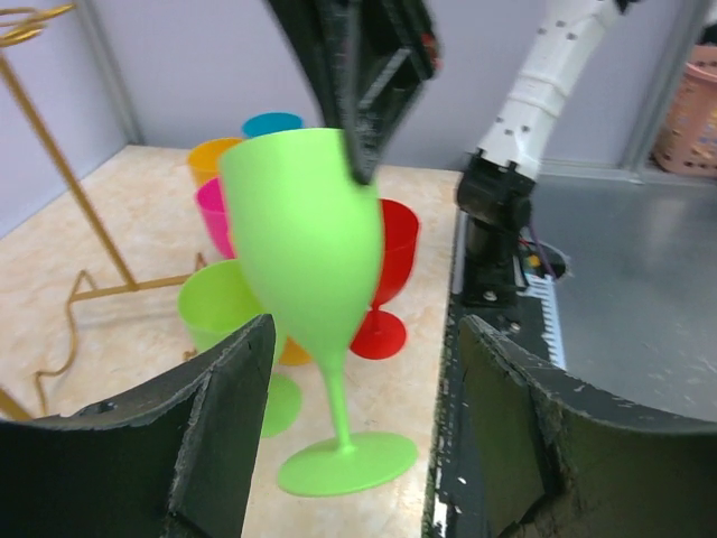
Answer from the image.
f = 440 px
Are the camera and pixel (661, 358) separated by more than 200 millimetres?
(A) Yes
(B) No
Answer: (A)
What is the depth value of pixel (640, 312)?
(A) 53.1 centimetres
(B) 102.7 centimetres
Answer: (A)
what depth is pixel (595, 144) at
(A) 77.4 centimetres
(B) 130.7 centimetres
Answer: (A)
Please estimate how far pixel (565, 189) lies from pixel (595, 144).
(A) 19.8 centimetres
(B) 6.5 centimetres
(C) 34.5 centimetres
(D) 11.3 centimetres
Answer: (D)
